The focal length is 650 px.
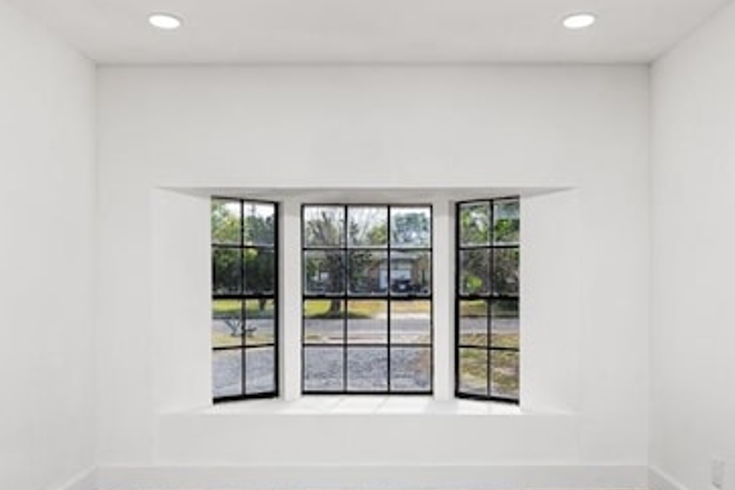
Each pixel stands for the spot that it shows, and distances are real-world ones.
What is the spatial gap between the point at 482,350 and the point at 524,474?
88cm

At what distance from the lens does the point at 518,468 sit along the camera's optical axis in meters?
3.65

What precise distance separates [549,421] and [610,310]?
72 cm

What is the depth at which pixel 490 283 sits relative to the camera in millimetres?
4272

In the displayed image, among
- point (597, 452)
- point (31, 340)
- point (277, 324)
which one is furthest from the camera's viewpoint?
point (277, 324)

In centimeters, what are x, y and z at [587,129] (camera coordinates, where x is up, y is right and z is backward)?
(65, 124, -372)

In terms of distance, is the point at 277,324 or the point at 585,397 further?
the point at 277,324

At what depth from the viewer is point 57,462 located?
3211 millimetres

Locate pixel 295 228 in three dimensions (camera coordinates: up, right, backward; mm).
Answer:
(103, -483, -4410)

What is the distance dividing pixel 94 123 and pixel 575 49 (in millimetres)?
2652

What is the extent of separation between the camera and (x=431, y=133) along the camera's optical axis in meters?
3.74

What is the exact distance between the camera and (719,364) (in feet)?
9.56

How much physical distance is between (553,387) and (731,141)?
5.51ft

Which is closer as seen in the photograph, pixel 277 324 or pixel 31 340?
pixel 31 340

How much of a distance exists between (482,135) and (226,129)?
4.74ft

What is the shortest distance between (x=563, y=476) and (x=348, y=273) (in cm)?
187

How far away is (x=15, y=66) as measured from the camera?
292cm

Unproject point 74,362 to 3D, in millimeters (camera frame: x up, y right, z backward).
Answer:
(-618, -1530, -3395)

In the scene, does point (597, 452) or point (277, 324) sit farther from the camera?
point (277, 324)

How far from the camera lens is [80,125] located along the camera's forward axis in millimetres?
3535

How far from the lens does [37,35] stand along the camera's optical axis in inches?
122

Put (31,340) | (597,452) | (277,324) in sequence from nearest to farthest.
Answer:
(31,340) < (597,452) < (277,324)

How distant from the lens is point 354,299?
4455 millimetres
